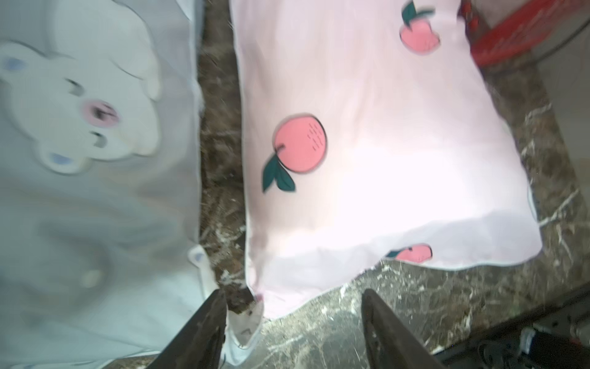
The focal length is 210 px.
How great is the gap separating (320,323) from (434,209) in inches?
7.94

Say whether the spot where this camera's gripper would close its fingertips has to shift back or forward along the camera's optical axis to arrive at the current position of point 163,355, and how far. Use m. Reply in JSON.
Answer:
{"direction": "back", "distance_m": 0.034}

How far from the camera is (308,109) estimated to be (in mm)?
184

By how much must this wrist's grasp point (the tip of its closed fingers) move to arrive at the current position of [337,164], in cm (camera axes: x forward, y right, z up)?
(8.4, 3.9, 6.6)

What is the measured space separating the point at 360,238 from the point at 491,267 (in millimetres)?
330

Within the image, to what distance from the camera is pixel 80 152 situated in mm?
132

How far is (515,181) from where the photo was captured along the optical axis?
0.192m

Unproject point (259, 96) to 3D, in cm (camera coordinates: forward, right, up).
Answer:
(19.7, -3.2, 7.8)

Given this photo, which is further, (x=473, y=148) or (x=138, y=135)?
(x=473, y=148)

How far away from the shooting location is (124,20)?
0.156 m

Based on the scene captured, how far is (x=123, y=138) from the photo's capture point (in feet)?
0.487

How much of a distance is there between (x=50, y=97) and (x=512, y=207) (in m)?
0.363

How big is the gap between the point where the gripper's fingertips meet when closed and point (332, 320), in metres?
0.228

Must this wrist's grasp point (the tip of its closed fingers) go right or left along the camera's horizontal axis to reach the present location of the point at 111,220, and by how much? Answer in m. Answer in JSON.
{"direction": "left", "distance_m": 0.126}

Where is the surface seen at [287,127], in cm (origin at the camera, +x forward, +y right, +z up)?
(18.4, -0.5, 4.7)

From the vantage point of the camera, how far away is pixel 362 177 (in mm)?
178

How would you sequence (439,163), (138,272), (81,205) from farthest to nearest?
(439,163) > (138,272) > (81,205)

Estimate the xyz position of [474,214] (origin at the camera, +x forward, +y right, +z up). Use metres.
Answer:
(0.182, 0.161, -0.026)

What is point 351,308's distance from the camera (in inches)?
11.26

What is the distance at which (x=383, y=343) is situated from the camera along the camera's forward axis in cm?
7.4

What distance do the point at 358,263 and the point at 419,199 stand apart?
0.261ft

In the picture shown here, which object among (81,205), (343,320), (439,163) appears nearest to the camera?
(81,205)

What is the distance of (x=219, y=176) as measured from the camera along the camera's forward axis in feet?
0.893

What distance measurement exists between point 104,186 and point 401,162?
22.6 cm

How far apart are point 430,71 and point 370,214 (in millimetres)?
151

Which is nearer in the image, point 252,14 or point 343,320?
point 252,14
